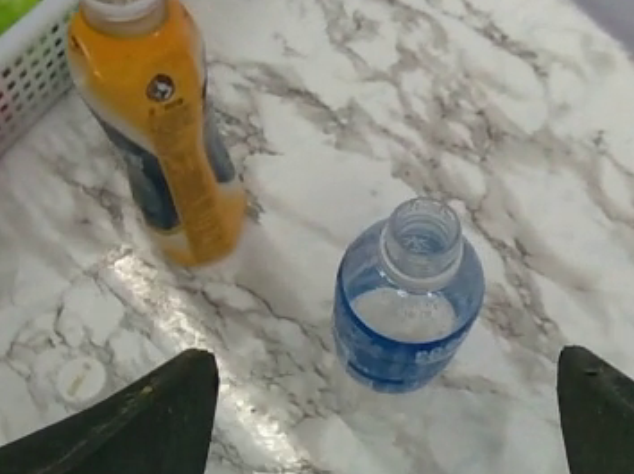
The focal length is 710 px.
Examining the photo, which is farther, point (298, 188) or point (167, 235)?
point (298, 188)

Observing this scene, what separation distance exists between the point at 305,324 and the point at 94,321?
0.131 metres

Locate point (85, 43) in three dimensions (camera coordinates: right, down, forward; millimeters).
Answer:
(-97, -81, 316)

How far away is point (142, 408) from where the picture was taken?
0.113 metres

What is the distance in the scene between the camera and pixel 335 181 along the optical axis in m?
0.500

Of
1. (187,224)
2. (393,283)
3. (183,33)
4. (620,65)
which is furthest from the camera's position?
(620,65)

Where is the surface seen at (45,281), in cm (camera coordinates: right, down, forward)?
(-17.0, 2.9, 47.1)

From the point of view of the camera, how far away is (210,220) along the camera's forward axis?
42.6cm

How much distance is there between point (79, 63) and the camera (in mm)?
325

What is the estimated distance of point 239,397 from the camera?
42.9 cm

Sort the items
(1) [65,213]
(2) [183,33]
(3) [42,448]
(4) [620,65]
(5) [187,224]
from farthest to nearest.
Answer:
1. (4) [620,65]
2. (1) [65,213]
3. (5) [187,224]
4. (2) [183,33]
5. (3) [42,448]

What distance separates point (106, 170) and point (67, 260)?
70 mm

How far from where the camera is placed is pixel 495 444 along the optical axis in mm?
409

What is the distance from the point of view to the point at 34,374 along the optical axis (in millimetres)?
442

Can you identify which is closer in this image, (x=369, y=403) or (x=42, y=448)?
(x=42, y=448)

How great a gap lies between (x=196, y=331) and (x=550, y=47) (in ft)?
1.163

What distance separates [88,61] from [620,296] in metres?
0.348

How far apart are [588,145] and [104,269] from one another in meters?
0.352

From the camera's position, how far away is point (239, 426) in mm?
421

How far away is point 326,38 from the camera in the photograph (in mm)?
563

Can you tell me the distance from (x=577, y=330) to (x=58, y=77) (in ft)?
1.280

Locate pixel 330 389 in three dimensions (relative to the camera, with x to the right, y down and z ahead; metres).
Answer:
(0.009, 0.093, 0.429)

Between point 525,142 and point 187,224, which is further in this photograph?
point 525,142
